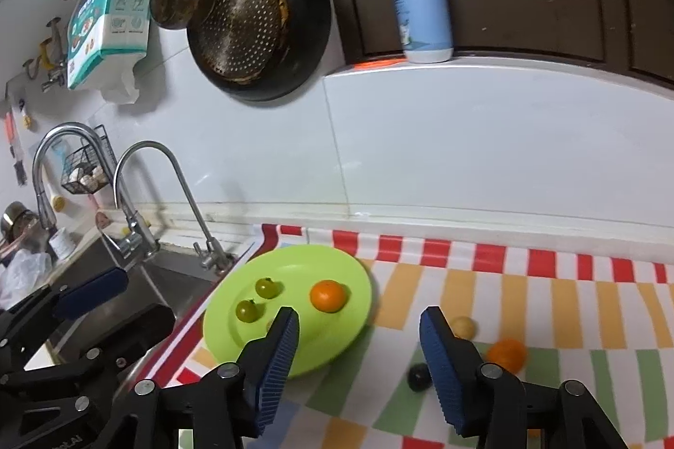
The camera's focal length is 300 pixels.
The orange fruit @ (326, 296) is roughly 0.04 m across.
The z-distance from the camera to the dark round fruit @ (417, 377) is 0.24 m.
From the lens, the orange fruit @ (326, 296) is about 0.32 m away.
